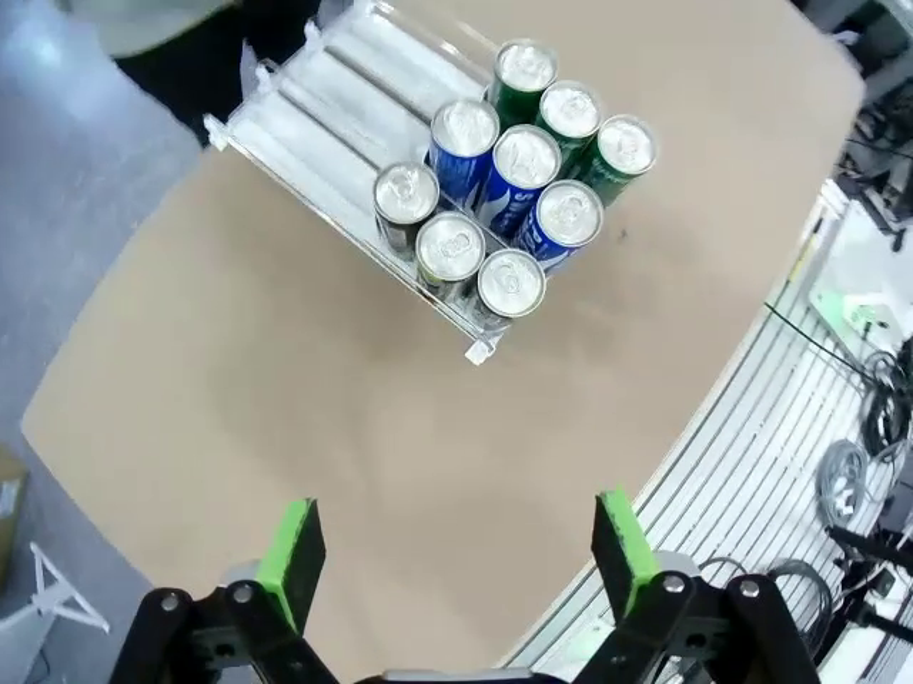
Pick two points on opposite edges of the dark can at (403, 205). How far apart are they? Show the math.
Actual size ≈ 4.7 cm
Opposite edges: (373, 190), (427, 217)
Size in the image = √((427 − 373)² + (217 − 190)²) = 60 px
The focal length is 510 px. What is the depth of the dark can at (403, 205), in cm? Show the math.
Distance from the camera = focal length × actual size / size in the image = 510 × 4.7 / 60 = 40.0 cm
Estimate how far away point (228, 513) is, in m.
0.472
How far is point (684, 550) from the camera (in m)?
0.640
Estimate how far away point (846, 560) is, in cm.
63.2
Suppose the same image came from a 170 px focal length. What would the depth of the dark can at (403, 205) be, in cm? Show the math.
Distance from the camera = focal length × actual size / size in the image = 170 × 4.7 / 60 = 13.3 cm
